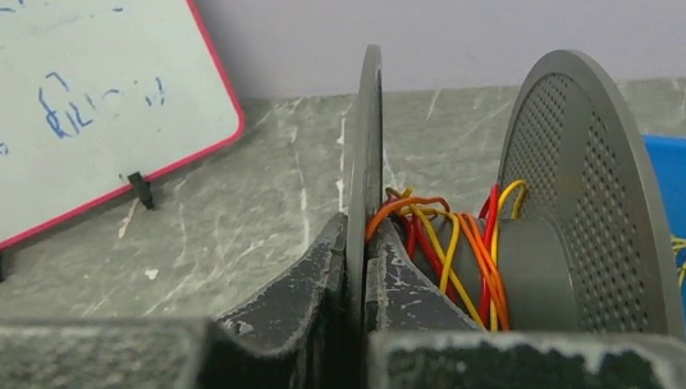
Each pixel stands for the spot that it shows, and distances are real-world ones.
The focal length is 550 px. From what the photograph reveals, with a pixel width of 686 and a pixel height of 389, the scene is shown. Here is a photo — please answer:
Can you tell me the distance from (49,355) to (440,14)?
25.97 inches

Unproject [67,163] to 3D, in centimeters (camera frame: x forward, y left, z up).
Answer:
(57.2, 27.4, 3.2)

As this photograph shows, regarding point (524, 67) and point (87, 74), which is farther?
point (524, 67)

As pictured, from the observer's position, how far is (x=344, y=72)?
70.3 centimetres

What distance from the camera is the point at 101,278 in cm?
55.1

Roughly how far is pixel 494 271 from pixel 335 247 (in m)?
0.06

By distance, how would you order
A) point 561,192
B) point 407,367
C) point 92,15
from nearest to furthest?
point 407,367, point 561,192, point 92,15

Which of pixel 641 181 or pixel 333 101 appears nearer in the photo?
pixel 641 181

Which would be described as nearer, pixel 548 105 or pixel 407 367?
pixel 407 367

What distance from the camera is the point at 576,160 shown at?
6.00 inches

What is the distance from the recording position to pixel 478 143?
0.63 metres

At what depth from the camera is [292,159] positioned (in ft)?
2.11

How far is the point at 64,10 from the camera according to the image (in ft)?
1.80

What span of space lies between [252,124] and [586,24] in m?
0.43

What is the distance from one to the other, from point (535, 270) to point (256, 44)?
582 millimetres

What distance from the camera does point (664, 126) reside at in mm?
624

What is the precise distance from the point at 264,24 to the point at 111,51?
6.93 inches

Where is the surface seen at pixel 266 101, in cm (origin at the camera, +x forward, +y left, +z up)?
(72.6, 9.8, 12.2)

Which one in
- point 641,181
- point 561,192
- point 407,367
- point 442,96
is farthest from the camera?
point 442,96

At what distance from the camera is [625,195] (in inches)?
4.95

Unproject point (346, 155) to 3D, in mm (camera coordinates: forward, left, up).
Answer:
(641, -5, 46)

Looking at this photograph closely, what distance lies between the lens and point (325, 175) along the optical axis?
62.0 centimetres

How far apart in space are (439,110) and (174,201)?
329 mm
